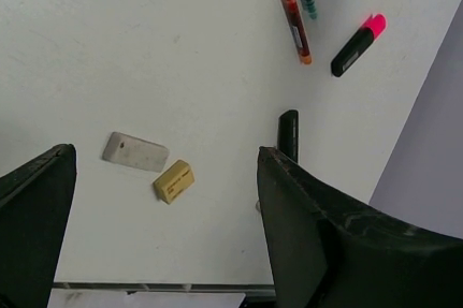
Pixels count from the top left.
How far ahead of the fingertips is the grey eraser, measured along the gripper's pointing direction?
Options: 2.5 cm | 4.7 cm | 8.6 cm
8.6 cm
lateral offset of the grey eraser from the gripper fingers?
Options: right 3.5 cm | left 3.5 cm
left 3.5 cm
